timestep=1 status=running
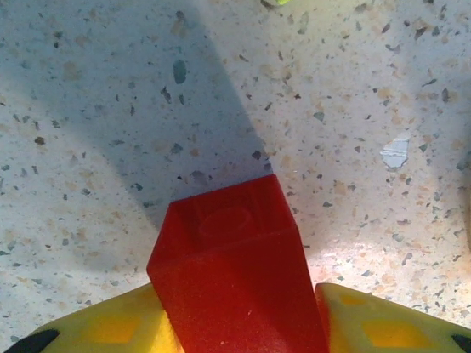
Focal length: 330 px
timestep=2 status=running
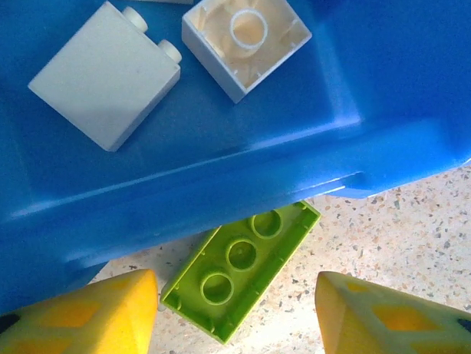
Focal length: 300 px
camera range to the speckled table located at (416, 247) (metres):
0.145
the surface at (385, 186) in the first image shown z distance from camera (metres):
0.096
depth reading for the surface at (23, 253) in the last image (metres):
0.064
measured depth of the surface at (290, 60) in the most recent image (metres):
0.125
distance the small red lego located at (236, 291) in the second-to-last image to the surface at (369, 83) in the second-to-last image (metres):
0.062
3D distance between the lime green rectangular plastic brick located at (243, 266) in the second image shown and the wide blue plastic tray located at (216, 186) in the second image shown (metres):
0.052
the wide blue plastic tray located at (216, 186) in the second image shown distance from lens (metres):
0.077
